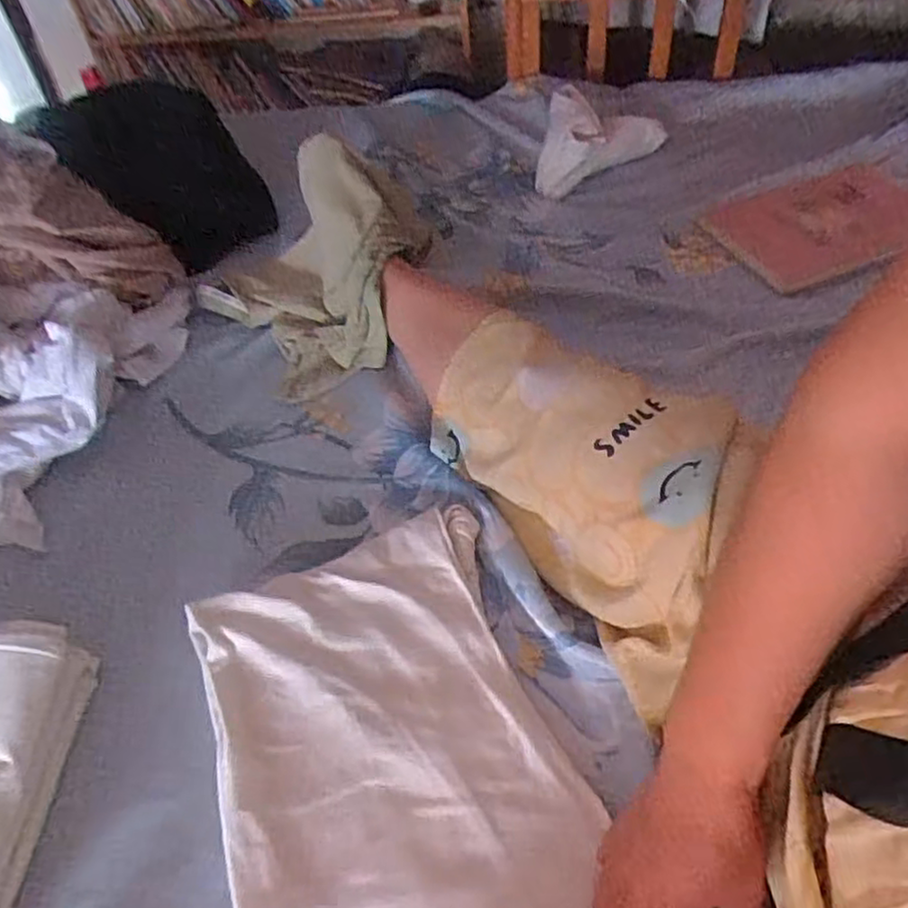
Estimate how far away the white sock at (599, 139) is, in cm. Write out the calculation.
Edge pixels: (543, 140), (667, 139)
True size ~ 17.5 cm
Apparent size = sqrt((667 - 543)**2 + (140 - 139)**2) = 124 px
Focal length ~ 710 px
Distance from the camera = focal length * true size / apparent size = 710 * 17.5 / 124 = 100.2 cm
